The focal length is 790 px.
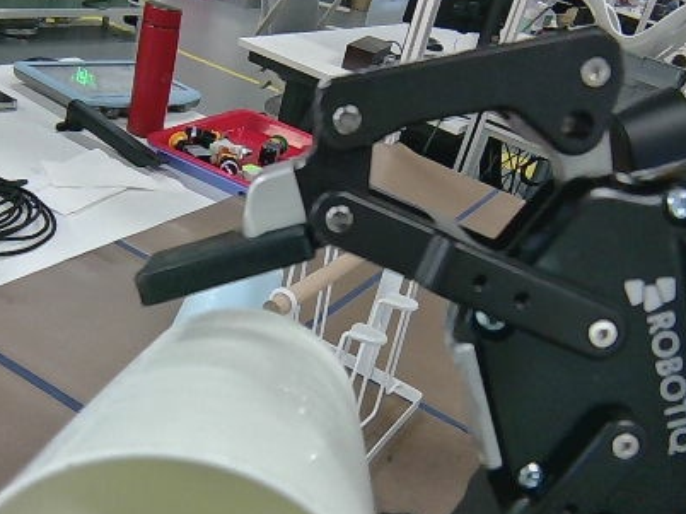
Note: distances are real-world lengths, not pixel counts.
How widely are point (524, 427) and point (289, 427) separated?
0.054m

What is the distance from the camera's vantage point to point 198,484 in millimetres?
189

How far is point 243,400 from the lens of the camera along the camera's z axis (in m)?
0.150

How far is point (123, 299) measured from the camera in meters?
0.779

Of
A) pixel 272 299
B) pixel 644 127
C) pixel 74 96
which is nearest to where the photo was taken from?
pixel 644 127

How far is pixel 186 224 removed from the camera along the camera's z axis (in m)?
0.957

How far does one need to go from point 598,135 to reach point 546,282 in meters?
0.031

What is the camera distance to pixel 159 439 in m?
0.129

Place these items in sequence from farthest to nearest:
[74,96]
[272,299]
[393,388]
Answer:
[74,96] → [393,388] → [272,299]

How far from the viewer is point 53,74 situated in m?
1.442

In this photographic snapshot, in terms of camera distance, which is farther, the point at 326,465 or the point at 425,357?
the point at 425,357

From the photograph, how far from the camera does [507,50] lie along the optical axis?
15.1 centimetres

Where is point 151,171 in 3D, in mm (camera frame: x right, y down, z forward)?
(-304, -135, 1247)

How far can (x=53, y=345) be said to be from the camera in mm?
686

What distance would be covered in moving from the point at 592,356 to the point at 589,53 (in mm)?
59

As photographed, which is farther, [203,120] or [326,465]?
[203,120]

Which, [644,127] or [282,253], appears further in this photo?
[644,127]

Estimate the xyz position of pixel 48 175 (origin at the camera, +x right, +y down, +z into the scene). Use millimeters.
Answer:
(-427, -119, 1141)

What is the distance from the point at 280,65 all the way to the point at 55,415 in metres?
1.701

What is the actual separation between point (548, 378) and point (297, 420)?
5.4cm

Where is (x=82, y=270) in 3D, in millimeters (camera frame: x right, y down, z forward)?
(-266, 14, 803)

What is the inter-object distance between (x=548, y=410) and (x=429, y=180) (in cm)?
118.9

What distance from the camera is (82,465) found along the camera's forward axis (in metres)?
0.128
